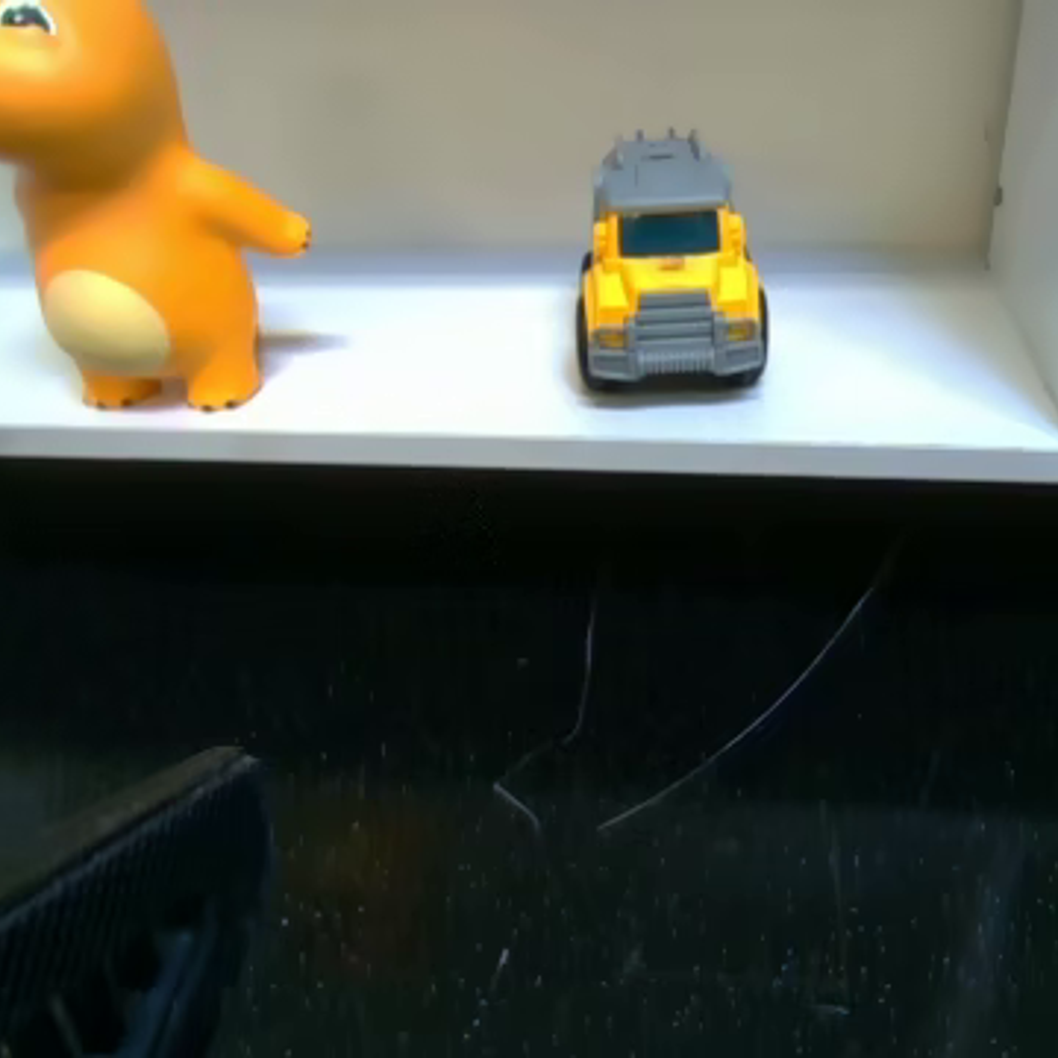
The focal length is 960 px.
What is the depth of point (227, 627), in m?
0.374
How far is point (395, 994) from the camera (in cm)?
24.1
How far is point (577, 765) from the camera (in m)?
0.306
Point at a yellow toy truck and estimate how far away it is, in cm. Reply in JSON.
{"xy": [671, 307], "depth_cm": 29.5}
